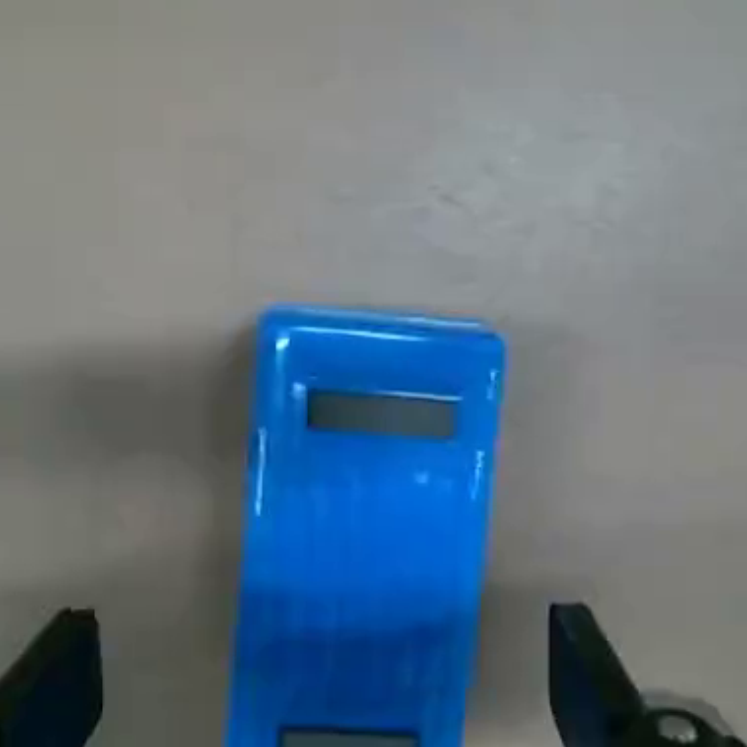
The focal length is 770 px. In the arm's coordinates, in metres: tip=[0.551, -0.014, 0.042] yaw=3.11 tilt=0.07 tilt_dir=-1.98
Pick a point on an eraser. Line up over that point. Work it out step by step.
Eraser: at (371, 548)
Where the gripper would land: (331, 606)
Error right in the picture: about 0.009 m
Error up in the picture: about 0.012 m
Picture right, in the arm's axes = (cos(yaw), sin(yaw)) = (cos(3.11), sin(3.11)) = (-1.000, 0.032)
Picture up, in the arm's axes = (-sin(yaw), cos(yaw)) = (-0.032, -1.000)
Move = error right * picture right + error up * picture up = 0.009 * (-1.000, 0.032) + 0.012 * (-0.032, -1.000) = (-0.009, -0.012) m
New position = tip + move = (0.551, -0.014) + (-0.009, -0.012) = (0.542, -0.026) m
Length of the move = sqrt((-0.009)^2 + (-0.012)^2) = 0.015 m
Lined up before the move (within 0.02 m)? 0.015 < 0.02, so yes
